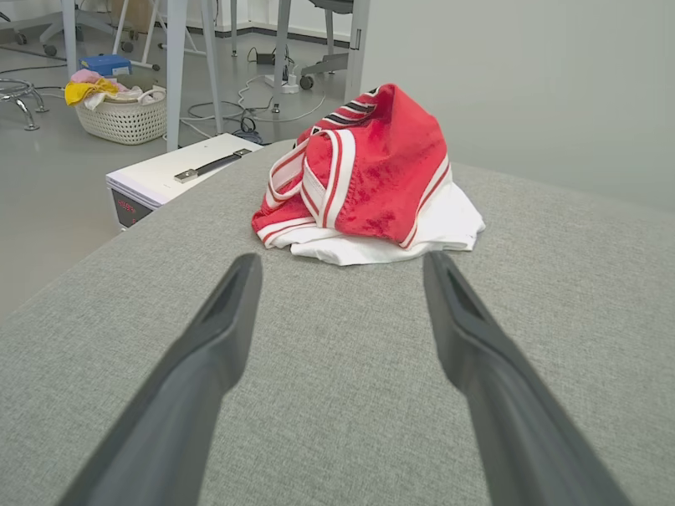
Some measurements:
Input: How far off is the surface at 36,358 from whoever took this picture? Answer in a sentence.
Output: The surface at 36,358 appears at a camera distance of 24.5 centimetres.
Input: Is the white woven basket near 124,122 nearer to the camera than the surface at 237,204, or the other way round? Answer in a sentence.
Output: For the surface at 237,204 versus the white woven basket near 124,122, closer to the camera is the surface at 237,204.
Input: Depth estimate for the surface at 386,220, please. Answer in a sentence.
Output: The photo places the surface at 386,220 at a depth of 29.9 centimetres.
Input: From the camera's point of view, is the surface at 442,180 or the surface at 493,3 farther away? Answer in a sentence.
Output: Of the pair the surface at 493,3 and the surface at 442,180, the one farther out is the surface at 493,3.
